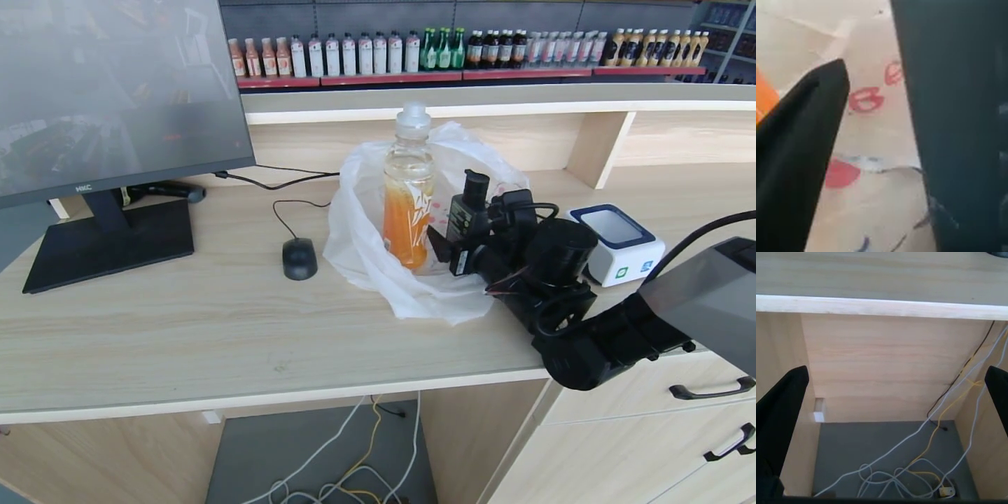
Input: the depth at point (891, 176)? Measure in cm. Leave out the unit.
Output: 15.4
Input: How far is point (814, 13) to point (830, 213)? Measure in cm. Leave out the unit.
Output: 10.8
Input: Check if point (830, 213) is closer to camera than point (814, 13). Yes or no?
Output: yes
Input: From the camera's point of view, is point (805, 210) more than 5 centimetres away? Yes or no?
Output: yes
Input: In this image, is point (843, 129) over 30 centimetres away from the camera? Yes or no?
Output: no
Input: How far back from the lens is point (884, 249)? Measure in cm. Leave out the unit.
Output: 13.8
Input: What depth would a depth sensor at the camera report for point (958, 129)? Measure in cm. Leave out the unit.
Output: 5.6
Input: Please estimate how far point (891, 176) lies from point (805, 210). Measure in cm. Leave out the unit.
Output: 5.4
